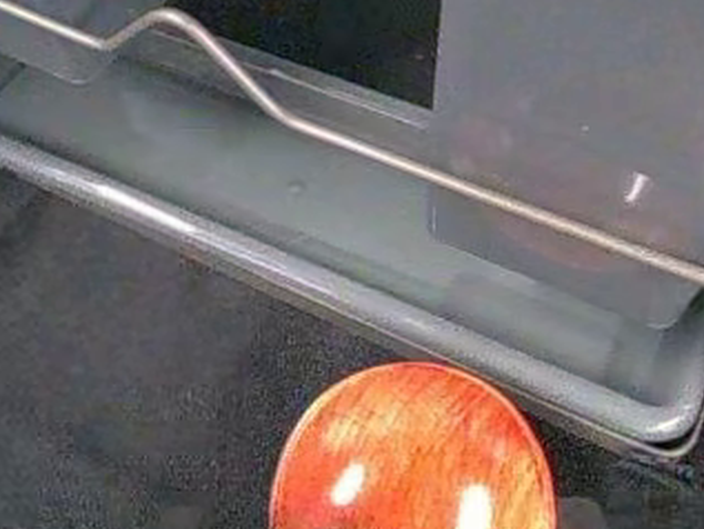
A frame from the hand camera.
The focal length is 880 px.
Of the spot at pixel (334, 136) and the spot at pixel (578, 50), which one is farther from the camera?
=> The spot at pixel (334, 136)
Where along the depth axis is the spot at pixel (571, 285), counting from the camera?
=> About 0.187 meters
Is the spot at pixel (365, 290) further back in the scene than the spot at pixel (347, 45)?
=> No
Is it the case that the spot at pixel (138, 330) lies farther from the camera than the spot at pixel (511, 127)?
=> Yes
Calculate the distance from the spot at pixel (347, 45) to the spot at pixel (578, 50).
=> About 0.160 meters
I'd like to know the distance between the spot at pixel (571, 285) and the spot at pixel (334, 136).
=> About 0.062 meters
